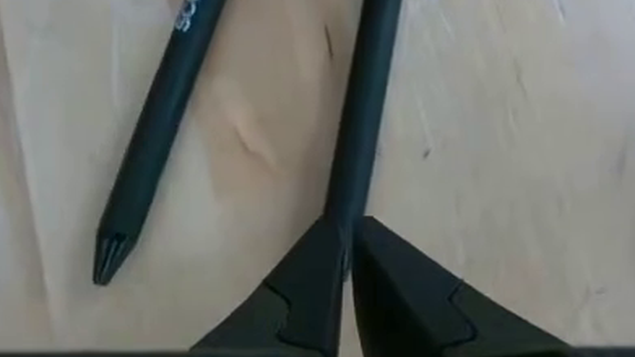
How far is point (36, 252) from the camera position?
0.412 ft

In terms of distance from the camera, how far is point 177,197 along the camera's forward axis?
0.130m

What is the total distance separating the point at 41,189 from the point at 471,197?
107mm

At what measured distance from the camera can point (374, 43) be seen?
0.132 metres

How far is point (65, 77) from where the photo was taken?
13.2 centimetres

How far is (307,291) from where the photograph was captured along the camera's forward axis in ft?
0.238

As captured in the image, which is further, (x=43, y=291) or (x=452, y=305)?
(x=43, y=291)

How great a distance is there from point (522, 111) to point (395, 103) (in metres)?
0.033

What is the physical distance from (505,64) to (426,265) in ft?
0.262

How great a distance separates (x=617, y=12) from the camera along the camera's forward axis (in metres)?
0.144

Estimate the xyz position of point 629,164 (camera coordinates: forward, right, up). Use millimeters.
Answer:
(137, 81, 4)

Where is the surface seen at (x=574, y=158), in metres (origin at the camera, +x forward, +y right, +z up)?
(0.137, 0.066, 0.005)

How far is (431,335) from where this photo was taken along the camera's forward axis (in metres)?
0.062

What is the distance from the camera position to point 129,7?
5.36 inches

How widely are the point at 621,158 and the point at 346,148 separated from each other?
0.072 m

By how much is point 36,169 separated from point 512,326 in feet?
0.377

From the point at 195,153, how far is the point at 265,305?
0.071 meters

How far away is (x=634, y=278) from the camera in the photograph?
0.436 feet

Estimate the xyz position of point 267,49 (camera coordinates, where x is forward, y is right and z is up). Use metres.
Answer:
(0.136, -0.013, 0.034)

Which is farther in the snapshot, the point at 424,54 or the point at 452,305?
the point at 424,54

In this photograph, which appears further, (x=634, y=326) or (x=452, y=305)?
(x=634, y=326)
